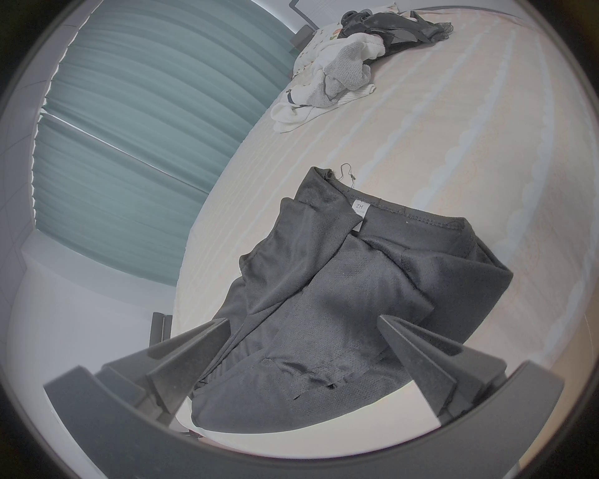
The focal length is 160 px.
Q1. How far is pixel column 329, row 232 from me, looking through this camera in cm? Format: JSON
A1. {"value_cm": 16.0}

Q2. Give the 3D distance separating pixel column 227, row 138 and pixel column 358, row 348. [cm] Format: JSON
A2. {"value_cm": 164.2}

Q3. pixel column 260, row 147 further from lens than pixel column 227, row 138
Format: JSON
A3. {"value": false}

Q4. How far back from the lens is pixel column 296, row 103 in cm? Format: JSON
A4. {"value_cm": 31.6}

